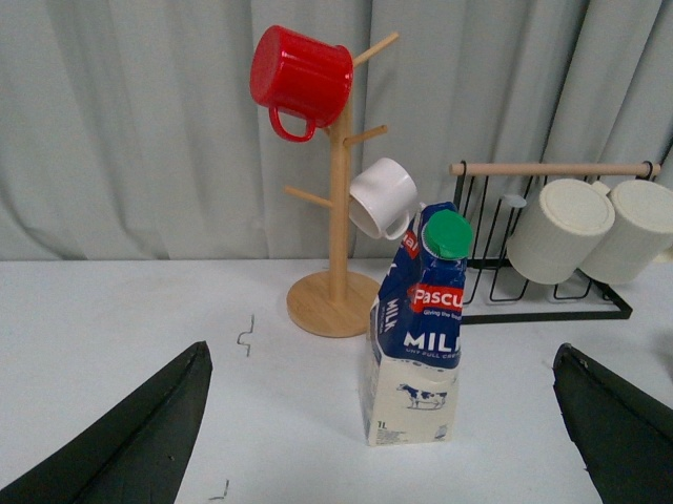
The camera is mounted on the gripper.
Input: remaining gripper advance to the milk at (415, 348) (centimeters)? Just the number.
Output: 13.9
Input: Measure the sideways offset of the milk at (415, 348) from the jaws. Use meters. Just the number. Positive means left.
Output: -0.045
